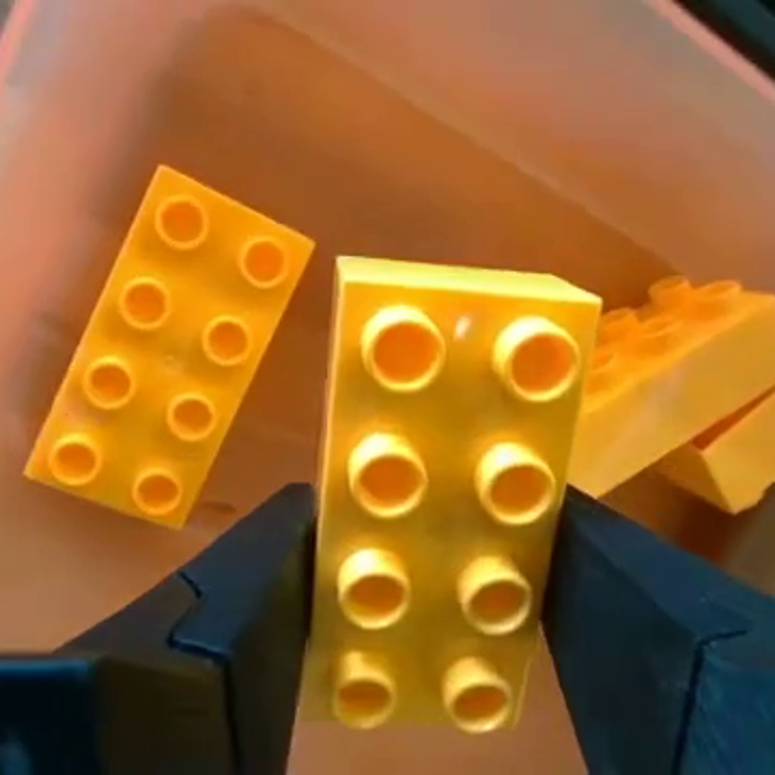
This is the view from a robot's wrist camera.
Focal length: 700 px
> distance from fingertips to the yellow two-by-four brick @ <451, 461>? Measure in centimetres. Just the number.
2.4
